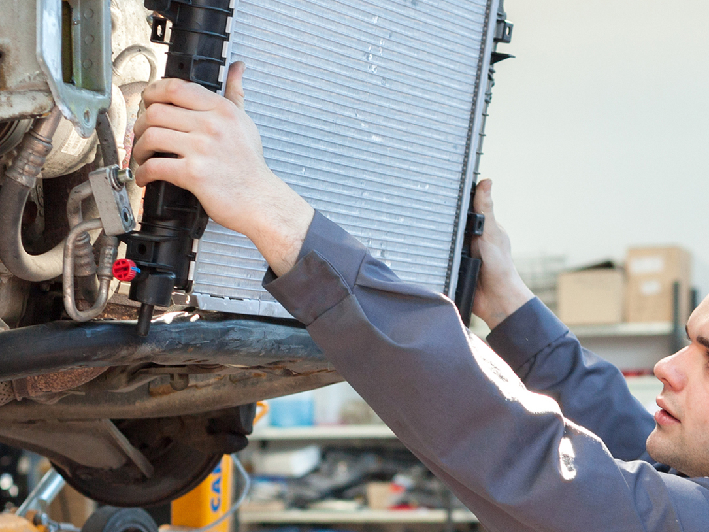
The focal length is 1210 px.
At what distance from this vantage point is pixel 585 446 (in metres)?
1.37

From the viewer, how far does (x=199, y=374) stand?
2.23 metres

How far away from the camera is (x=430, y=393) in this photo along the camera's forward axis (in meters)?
1.31

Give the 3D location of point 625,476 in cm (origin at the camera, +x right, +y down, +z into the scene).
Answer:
(31, 24, 139)

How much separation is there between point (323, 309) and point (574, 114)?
232 inches

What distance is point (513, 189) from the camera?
710cm

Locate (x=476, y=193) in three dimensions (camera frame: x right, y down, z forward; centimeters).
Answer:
(21, -12, 205)

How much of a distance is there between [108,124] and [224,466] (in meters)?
2.09

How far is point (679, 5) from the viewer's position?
6.84m

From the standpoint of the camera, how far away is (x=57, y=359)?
66.3 inches

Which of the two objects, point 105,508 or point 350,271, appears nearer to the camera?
point 350,271

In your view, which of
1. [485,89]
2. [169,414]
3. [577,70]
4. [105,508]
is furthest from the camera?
[577,70]

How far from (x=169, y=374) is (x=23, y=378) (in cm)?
40

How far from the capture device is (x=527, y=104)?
710 centimetres

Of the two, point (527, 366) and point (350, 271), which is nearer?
point (350, 271)

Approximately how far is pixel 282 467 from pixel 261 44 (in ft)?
16.6

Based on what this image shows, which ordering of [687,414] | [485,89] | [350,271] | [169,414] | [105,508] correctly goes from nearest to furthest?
[350,271] → [687,414] → [485,89] → [169,414] → [105,508]

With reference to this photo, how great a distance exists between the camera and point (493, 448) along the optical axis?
4.34 feet

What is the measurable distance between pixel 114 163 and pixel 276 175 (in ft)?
0.83

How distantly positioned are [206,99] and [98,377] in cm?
86

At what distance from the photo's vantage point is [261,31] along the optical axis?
155 cm

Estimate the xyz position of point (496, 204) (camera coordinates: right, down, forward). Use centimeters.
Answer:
(83, -36, 712)

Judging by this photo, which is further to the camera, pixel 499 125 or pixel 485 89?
pixel 499 125
